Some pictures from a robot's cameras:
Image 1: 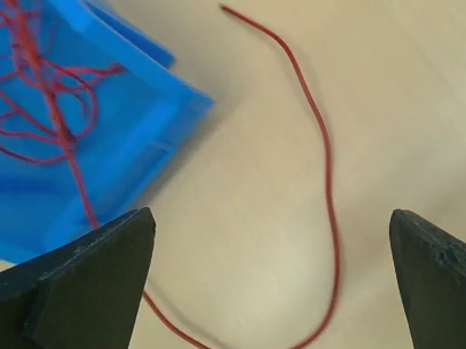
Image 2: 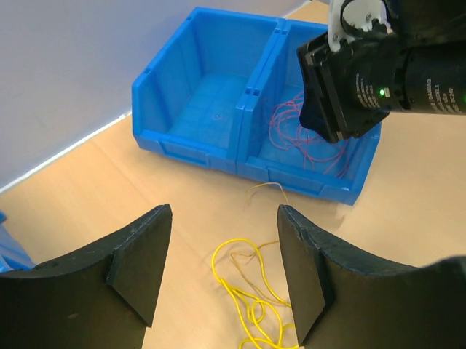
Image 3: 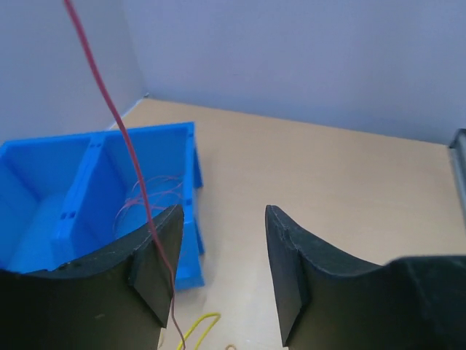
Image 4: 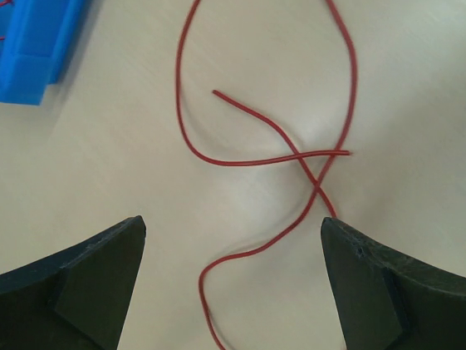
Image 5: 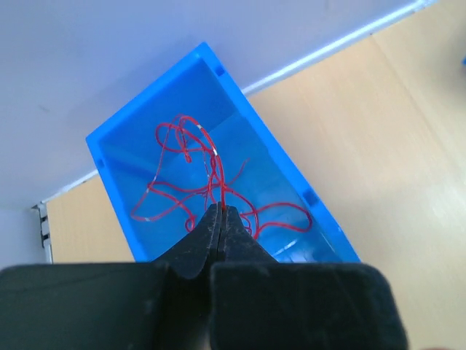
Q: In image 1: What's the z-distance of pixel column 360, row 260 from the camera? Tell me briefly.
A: It's about 27.1 centimeters away.
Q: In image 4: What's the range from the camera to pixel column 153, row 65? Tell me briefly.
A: Maybe 26.3 centimeters.
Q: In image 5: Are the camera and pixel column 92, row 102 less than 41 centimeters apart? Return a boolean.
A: true
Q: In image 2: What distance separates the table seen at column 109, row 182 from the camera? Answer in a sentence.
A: The camera is 41.7 centimeters from the table seen at column 109, row 182.
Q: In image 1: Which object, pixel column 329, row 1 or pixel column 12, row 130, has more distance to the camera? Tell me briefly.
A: That's pixel column 12, row 130.
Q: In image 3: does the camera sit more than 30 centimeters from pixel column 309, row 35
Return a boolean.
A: true
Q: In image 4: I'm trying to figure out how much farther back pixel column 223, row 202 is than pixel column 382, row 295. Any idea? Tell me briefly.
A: 17.0 centimeters more distance.
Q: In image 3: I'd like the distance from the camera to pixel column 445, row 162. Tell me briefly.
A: I'd estimate 52.4 centimeters.
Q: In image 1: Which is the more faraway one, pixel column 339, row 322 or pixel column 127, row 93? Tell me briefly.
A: Probably pixel column 127, row 93.
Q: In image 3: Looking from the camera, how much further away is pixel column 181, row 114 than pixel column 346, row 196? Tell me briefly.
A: 20.7 centimeters, approximately.
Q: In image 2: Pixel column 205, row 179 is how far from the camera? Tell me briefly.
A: The depth is 41.1 centimeters.
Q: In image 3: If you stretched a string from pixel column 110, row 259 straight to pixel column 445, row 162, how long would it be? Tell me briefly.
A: About 61.8 centimeters apart.
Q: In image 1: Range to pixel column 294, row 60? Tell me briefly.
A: It's about 29.6 centimeters away.
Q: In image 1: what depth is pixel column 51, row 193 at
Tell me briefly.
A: Estimated at 34.5 centimeters.
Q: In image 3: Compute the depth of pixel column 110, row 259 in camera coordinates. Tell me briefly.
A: Maybe 7.9 centimeters.
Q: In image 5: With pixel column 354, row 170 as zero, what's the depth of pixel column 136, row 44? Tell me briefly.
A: -4.7 centimeters, approximately.
